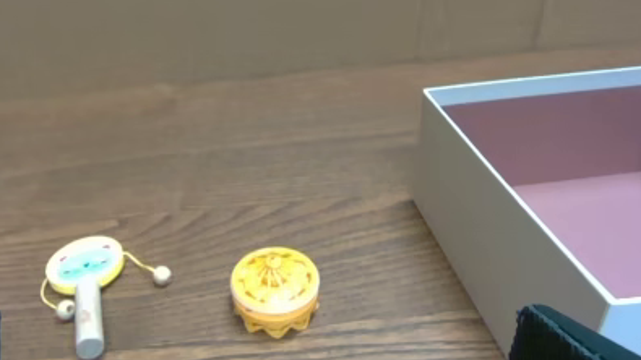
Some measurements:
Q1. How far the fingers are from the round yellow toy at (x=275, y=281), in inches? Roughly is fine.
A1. My estimate: 8 inches.

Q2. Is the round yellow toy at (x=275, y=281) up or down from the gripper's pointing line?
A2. Go down.

